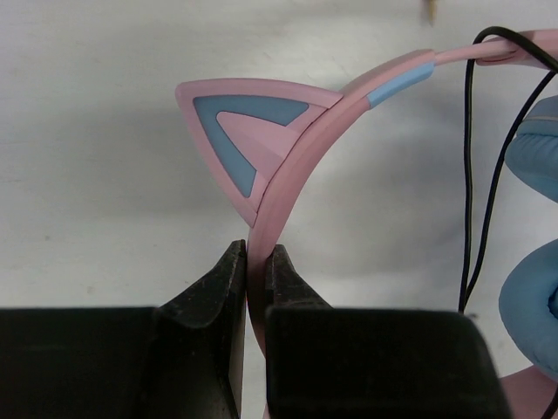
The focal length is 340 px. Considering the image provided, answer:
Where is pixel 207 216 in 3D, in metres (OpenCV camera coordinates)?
(-0.043, 0.003, 0.229)

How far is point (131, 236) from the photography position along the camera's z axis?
0.750ft

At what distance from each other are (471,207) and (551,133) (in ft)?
0.41

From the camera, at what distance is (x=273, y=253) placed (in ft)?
0.41

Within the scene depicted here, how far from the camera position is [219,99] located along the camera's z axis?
0.11m

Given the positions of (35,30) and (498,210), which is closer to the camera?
(35,30)

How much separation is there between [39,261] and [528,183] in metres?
0.28

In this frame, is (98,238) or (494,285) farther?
(494,285)

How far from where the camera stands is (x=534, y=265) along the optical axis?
0.16 metres

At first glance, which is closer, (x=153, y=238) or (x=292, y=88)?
(x=292, y=88)

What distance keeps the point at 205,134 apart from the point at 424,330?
0.304 feet

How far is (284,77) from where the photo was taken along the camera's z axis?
207 mm

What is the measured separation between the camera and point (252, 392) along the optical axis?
0.28m

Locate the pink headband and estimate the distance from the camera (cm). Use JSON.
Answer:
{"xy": [305, 148], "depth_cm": 11.1}

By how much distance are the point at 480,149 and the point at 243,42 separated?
0.566 feet

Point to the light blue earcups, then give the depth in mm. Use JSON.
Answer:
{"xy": [534, 157], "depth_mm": 131}

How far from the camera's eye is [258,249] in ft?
0.41

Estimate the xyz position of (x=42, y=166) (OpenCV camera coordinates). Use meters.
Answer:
(-0.143, -0.029, 0.210)

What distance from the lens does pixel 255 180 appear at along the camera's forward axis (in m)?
0.12
